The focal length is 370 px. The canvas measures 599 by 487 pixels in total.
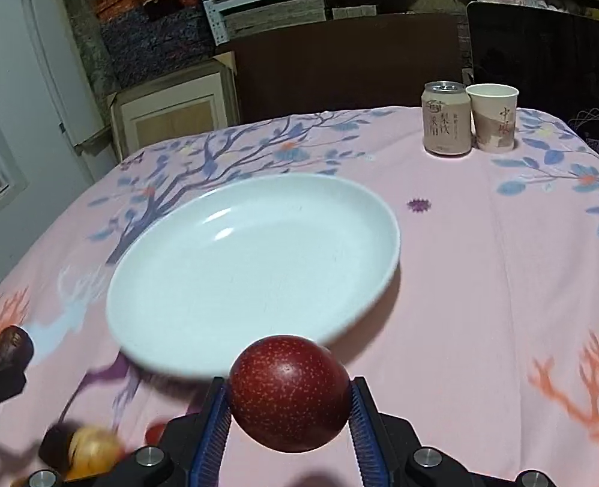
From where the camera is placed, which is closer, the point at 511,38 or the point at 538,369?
the point at 538,369

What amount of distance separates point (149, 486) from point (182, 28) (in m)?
1.695

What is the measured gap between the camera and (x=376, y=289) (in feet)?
0.778

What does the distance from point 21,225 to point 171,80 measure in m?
0.853

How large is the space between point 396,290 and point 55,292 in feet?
1.255

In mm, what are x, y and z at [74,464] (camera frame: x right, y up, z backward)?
(-150, -140, -177)

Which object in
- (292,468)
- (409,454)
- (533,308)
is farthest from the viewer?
(533,308)

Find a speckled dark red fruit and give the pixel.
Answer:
[288, 393]

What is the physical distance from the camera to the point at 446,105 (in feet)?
1.346

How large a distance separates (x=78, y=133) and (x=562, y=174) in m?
1.732

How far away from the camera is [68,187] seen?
4.571 ft

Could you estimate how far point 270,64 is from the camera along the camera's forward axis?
1.290 meters

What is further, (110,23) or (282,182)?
(110,23)

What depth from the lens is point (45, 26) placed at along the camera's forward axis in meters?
1.118

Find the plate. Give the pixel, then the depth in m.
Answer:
(252,251), 0.354 m

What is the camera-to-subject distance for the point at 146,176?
23.88 inches

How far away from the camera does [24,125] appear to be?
1.148 m

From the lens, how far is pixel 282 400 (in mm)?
96

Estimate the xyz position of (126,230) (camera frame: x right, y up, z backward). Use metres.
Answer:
(-0.233, 0.022, -0.463)
